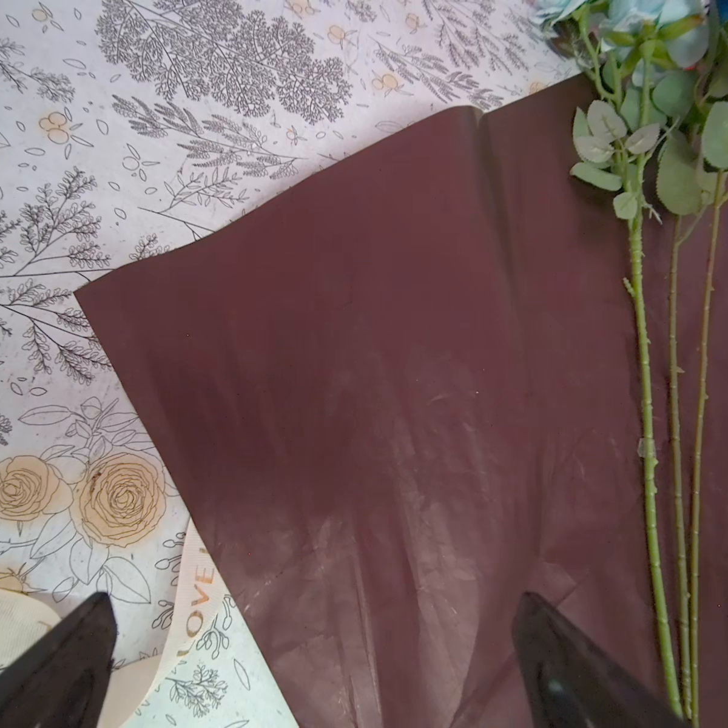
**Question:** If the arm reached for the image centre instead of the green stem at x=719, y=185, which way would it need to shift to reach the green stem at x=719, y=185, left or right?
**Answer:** Right

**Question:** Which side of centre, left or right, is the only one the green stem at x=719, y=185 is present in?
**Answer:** Right

